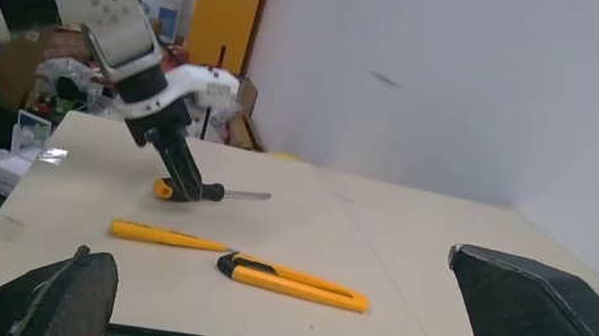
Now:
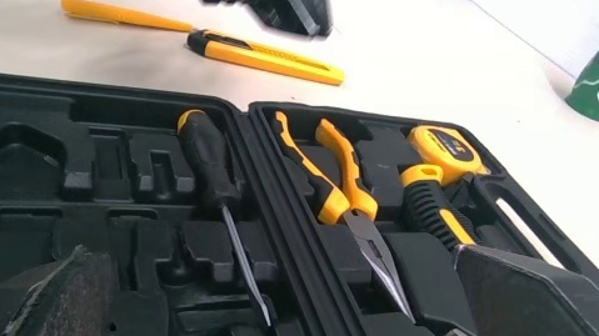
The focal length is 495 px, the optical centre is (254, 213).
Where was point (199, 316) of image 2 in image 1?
out of view
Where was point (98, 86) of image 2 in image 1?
[112, 325]
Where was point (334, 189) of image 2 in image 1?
out of view
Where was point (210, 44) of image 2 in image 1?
[237, 269]
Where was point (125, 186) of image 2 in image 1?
out of view
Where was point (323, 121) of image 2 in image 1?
out of view
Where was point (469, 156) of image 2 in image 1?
out of view
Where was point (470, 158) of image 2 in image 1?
out of view
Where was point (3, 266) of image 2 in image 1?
out of view
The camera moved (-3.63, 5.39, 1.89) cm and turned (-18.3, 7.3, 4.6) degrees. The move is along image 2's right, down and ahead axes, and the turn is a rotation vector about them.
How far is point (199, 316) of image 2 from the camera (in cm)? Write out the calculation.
Same point in image 1: out of view, so can't triangulate
Depth ≈ 20.7 cm
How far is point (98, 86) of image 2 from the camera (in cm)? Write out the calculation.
Same point in image 1: (112, 325)
Lens distortion: small
Without the rotation = (112, 325) rotated by (18.3, -7.3, -4.6) degrees = (48, 180)
Disparity in y = 180 − 86 = 94 px
Pixels from centre = 180 − 213 = -33 px
Depth = (focal length × move down − pixels from centre × move ahead) ÷ disparity = (495 × 5.39 − (-33) × 1.89) ÷ 94 = (2668.05 − (-62.37)) ÷ 94 = 2730.42 ÷ 94 = 29.0 cm
